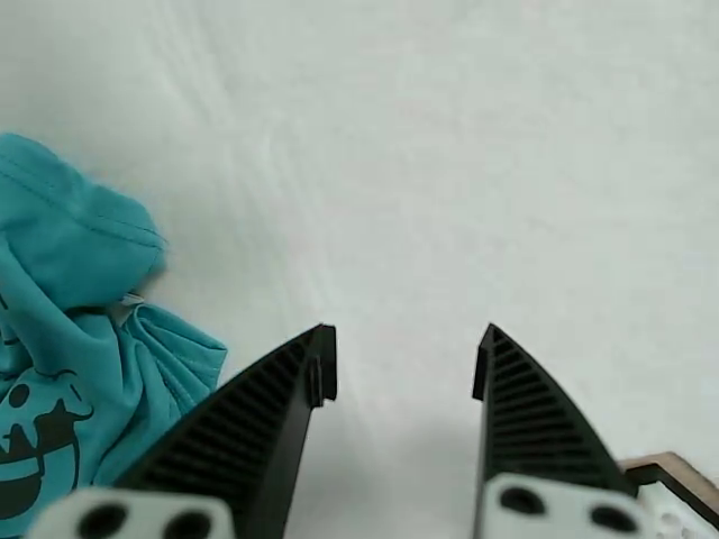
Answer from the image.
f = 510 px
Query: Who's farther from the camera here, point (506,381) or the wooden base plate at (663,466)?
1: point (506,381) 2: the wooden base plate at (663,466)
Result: 2
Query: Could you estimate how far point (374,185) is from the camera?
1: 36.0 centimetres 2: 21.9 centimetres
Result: 2
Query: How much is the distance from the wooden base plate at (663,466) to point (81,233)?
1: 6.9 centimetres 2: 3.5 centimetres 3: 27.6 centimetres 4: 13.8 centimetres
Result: 3
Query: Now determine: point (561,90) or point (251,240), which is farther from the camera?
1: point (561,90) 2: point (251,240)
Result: 2
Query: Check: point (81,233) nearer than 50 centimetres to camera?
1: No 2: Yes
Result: 2
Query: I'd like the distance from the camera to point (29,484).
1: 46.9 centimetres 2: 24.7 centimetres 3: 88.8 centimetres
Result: 2
